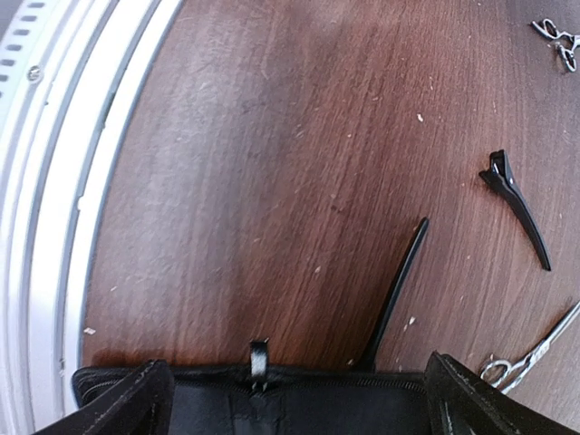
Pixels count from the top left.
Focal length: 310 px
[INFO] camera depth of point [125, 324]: 14 cm
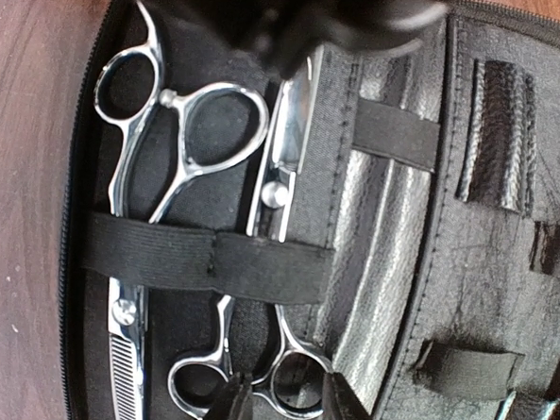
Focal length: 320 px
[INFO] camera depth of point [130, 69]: 8 cm
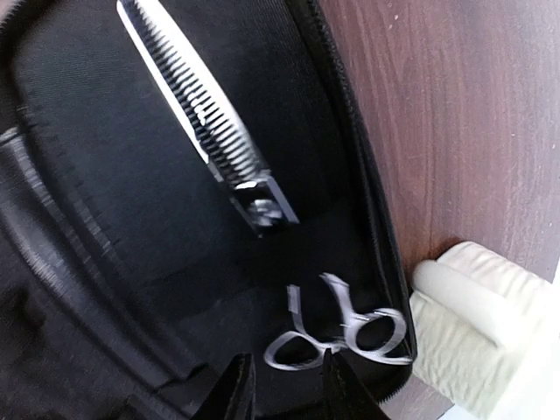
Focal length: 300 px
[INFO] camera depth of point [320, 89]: 10 cm
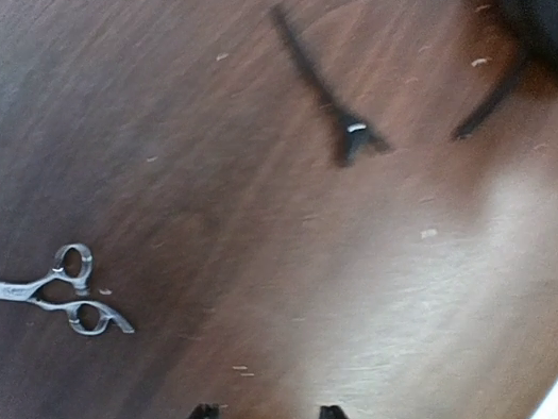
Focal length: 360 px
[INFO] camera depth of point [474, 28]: 20 cm
